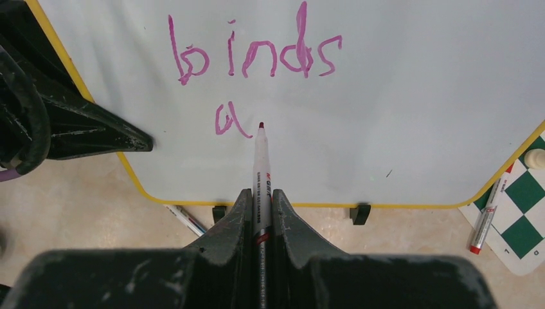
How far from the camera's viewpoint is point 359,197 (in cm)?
28.8

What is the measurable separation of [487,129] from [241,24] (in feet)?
0.671

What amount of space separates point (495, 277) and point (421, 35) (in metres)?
0.324

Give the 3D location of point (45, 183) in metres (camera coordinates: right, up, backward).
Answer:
(-0.264, -0.031, -0.319)

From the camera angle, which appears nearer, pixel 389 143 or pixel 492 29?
pixel 492 29

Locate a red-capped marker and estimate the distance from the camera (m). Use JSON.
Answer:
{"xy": [490, 213], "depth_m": 0.317}

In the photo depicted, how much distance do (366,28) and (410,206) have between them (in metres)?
0.208

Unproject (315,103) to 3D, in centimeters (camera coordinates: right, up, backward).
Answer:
(3.2, 3.9, -20.4)

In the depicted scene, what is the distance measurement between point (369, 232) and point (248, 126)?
204mm

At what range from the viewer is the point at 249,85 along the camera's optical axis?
194 millimetres

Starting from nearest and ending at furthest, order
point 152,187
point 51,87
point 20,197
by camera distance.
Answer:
point 51,87 < point 152,187 < point 20,197

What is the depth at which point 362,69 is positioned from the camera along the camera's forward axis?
183 millimetres

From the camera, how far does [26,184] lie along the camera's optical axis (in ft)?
1.046

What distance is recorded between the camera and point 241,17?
0.530 ft

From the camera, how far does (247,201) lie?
0.376ft

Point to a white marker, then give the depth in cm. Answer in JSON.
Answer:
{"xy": [261, 161], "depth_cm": 15.9}

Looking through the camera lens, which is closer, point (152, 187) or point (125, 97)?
point (125, 97)

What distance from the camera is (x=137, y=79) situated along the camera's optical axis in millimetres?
192

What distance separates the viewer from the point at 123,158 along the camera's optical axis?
25.2cm
